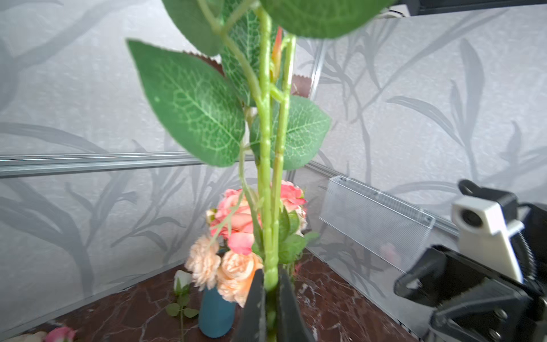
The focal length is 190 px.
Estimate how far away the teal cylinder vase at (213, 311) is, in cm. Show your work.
Physical size ~ 9.5 cm
Edge pixels: (200, 309), (234, 316)
Apparent size = sqrt((234 - 200)**2 + (316 - 309)**2) = 35 px
Depth = focal length * physical size / apparent size = 190 * 9.5 / 35 = 51.6 cm
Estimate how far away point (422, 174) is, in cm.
66.4
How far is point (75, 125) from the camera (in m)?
0.421
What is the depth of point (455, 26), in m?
0.577
